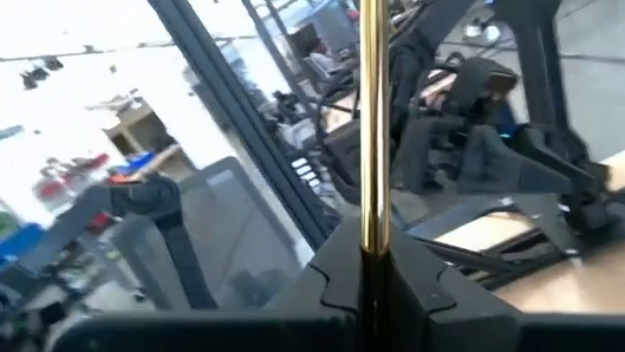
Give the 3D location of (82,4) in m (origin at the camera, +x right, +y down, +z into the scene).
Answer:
(-2.211, -1.655, 3.749)

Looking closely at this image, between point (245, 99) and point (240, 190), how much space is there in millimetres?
760

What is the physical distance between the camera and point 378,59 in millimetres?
86

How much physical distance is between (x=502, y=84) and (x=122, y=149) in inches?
185.90

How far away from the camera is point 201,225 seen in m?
1.23

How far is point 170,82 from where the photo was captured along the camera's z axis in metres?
4.34

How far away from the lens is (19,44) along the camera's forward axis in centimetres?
375.2

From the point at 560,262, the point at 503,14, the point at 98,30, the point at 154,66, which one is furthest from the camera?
the point at 154,66

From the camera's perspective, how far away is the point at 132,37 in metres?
4.00

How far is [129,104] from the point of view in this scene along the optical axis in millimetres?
4360

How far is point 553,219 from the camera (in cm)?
59.3

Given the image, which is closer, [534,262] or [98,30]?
[534,262]

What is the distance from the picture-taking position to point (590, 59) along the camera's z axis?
10.127 ft

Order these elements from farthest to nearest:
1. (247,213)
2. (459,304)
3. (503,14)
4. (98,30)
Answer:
(98,30)
(247,213)
(503,14)
(459,304)

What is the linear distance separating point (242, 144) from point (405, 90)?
23.8 centimetres

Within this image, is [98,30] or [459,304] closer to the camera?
[459,304]

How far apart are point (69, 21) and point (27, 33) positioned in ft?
1.24

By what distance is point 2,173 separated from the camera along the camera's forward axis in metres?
4.07

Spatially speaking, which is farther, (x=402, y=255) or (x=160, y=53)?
(x=160, y=53)

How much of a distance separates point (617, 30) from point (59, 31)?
524.6 centimetres

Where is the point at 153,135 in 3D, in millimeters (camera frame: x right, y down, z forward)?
(-1824, -470, 4484)

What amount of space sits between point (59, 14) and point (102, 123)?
3.721 feet

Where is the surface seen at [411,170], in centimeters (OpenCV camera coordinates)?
(8.1, -0.4, 30.6)
